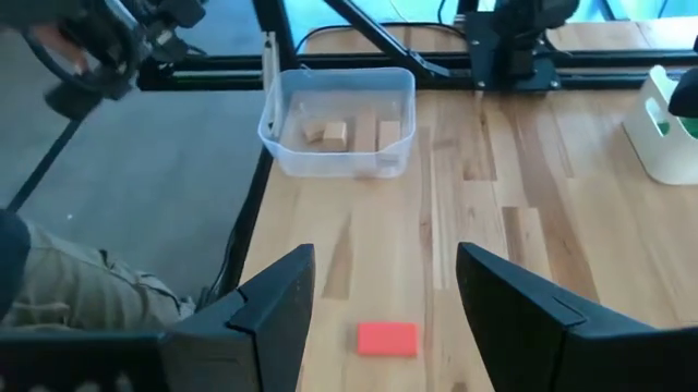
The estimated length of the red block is 60mm.
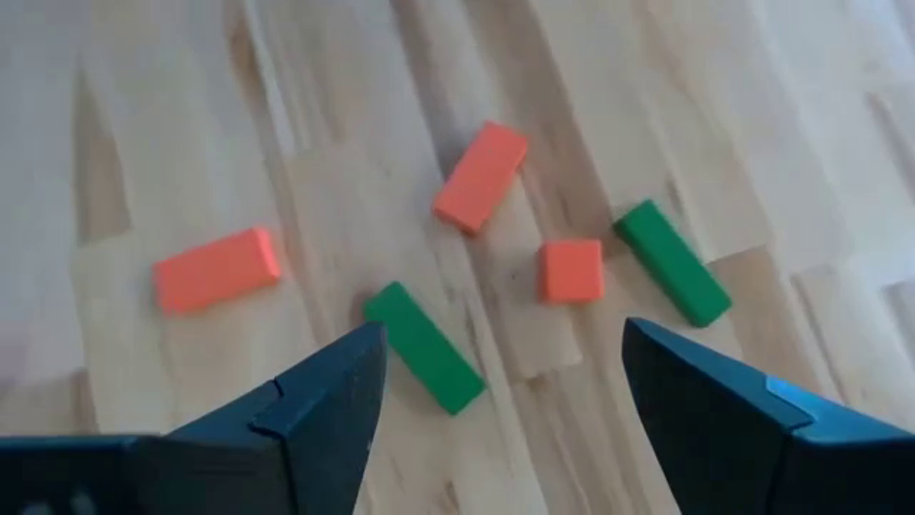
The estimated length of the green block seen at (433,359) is 76mm.
